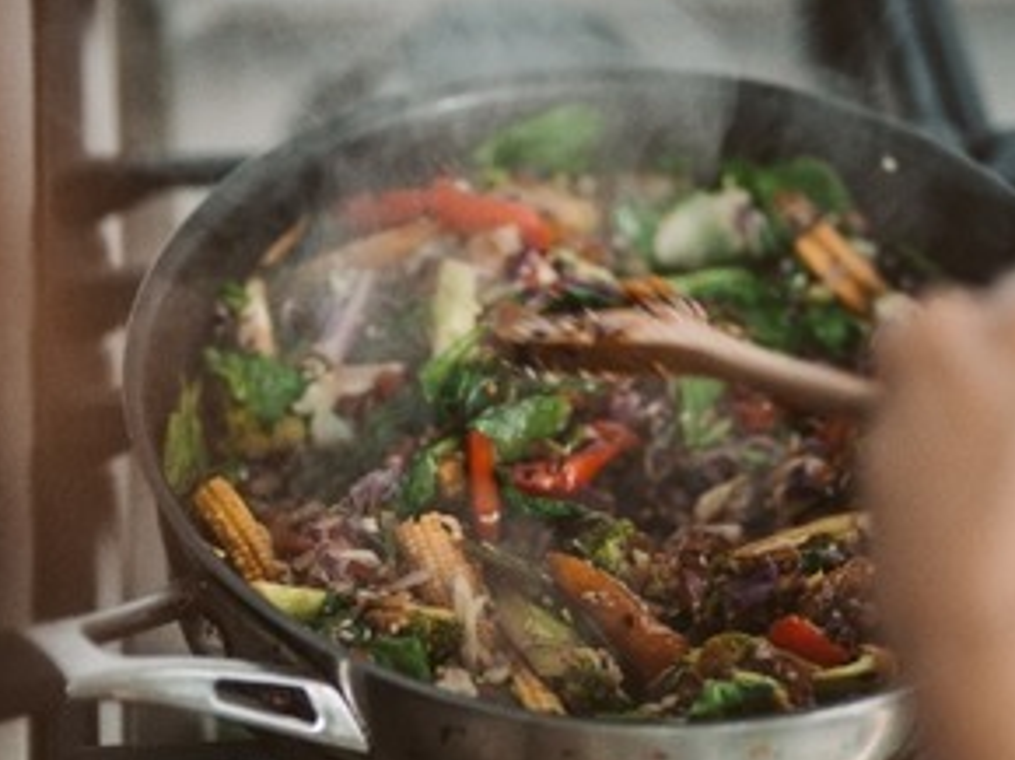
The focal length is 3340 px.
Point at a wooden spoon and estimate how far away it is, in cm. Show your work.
Location: (677, 351)
Opposite edges: (495, 320), (876, 390)
Apparent size = sqrt((876 - 495)**2 + (390 - 320)**2) = 387 px
True size ~ 11.7 cm
Distance from the camera = focal length * true size / apparent size = 3340 * 11.7 / 387 = 101.0 cm
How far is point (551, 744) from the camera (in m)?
0.852
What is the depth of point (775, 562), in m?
0.971
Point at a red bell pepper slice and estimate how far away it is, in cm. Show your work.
Location: (575, 464)
Opposite edges: (519, 488), (635, 436)
Apparent size = sqrt((635 - 519)**2 + (488 - 436)**2) = 127 px
True size ~ 3.8 cm
Distance from the camera = focal length * true size / apparent size = 3340 * 3.8 / 127 = 99.9 cm
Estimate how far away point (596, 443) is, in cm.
101.6
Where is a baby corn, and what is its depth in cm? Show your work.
Location: (236, 530)
Opposite edges: (204, 481), (271, 579)
Apparent size = sqrt((271 - 204)**2 + (579 - 481)**2) = 119 px
True size ~ 3.5 cm
Distance from the camera = focal length * true size / apparent size = 3340 * 3.5 / 119 = 98.2 cm
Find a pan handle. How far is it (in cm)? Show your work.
Location: (194, 677)
Opposite edges: (33, 628), (365, 730)
Apparent size = sqrt((365 - 33)**2 + (730 - 628)**2) = 347 px
True size ~ 9.1 cm
Distance from the camera = focal length * true size / apparent size = 3340 * 9.1 / 347 = 87.6 cm
